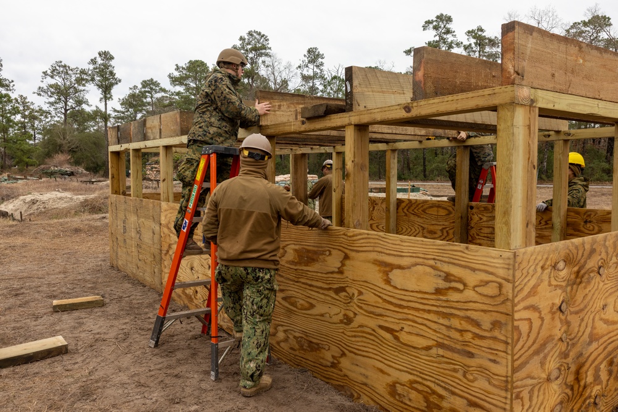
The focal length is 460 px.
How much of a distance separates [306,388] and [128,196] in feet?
19.8

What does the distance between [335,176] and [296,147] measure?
3.35 m

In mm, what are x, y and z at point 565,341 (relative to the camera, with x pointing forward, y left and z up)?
(2811, -1557, -823)

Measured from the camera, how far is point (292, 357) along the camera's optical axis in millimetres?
4203

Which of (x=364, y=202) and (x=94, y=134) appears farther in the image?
(x=94, y=134)

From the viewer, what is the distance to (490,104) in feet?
8.64

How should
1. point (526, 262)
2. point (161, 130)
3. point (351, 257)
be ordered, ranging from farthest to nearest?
1. point (161, 130)
2. point (351, 257)
3. point (526, 262)

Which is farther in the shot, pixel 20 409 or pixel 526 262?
pixel 20 409

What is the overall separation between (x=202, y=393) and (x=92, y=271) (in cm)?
592

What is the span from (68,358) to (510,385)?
13.4ft

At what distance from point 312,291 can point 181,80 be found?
45889 mm

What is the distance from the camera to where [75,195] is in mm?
21125

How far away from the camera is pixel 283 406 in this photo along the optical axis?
3514 millimetres

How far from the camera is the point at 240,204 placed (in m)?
3.57

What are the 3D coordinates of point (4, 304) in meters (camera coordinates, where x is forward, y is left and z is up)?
(6.48, 4.26, -1.39)

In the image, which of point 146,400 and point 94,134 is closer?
point 146,400

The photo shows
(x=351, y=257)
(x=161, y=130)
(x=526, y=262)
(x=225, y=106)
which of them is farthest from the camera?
(x=161, y=130)

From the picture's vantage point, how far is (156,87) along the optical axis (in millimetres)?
59562

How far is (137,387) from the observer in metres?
3.92

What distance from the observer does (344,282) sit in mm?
3580

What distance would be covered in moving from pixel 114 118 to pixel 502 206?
215ft

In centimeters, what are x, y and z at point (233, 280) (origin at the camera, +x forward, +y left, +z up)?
(373, 61, -60)

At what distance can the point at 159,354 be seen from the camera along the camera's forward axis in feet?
15.3
